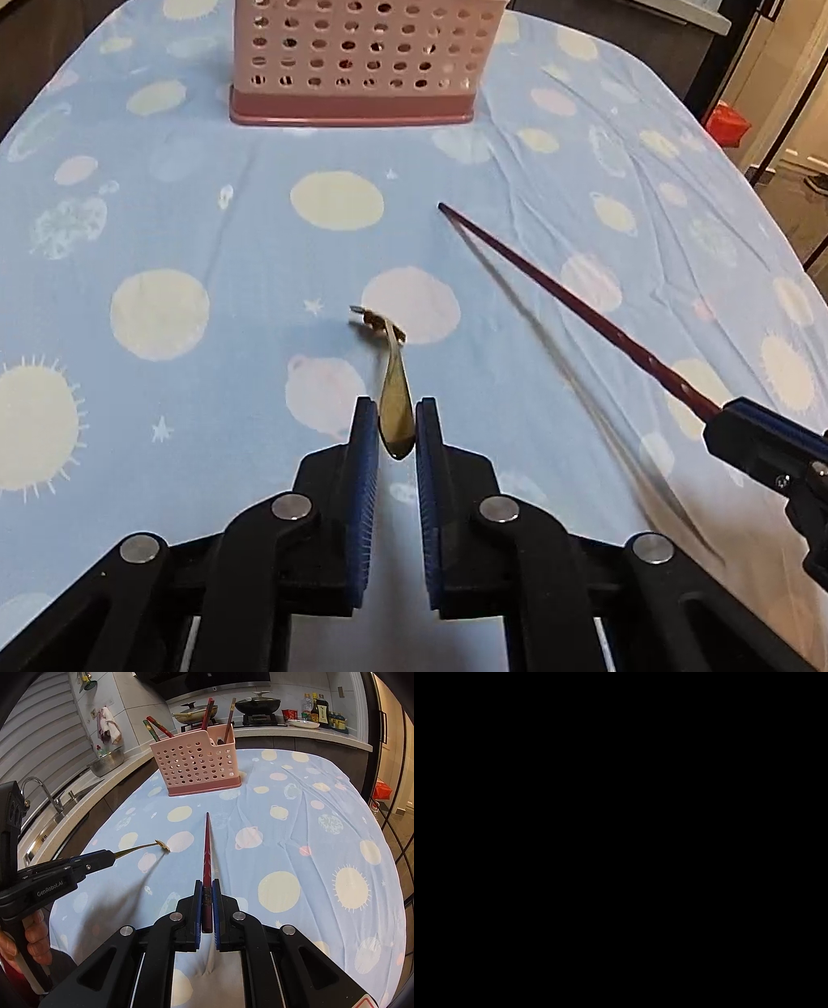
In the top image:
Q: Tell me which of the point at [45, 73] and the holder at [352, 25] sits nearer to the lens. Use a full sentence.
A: The nearer to the camera, of the point at [45, 73] and the holder at [352, 25], is the holder at [352, 25].
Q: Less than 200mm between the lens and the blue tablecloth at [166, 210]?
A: nope
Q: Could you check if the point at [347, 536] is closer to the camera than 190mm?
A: yep
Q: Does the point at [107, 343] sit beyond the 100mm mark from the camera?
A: yep
